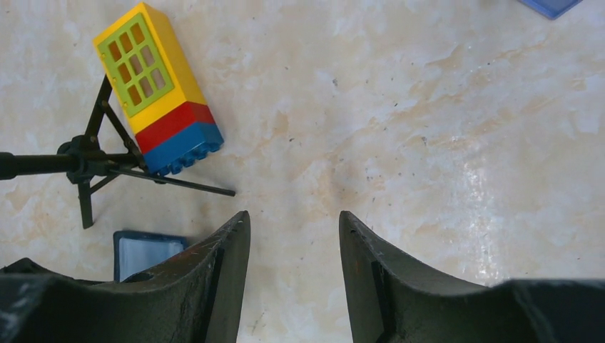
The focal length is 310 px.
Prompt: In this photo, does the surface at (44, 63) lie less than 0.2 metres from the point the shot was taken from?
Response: no

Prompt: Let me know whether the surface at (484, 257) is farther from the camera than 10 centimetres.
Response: yes

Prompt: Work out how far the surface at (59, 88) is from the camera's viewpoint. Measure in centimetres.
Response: around 33.7 centimetres

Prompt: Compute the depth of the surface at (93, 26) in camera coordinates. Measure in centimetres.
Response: around 31.8 centimetres

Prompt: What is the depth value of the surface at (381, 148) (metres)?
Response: around 0.249 metres

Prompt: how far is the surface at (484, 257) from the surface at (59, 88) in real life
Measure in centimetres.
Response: around 45.0 centimetres

